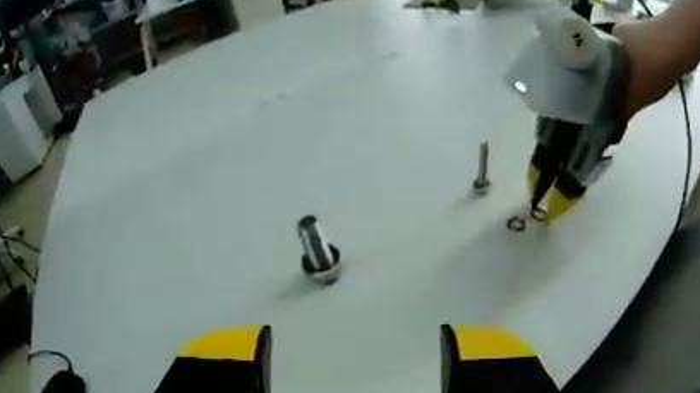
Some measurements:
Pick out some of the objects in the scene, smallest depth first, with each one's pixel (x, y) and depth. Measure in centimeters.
small metal bolt: [316, 247], 29.0 cm
small metal bolt: [481, 184], 35.7 cm

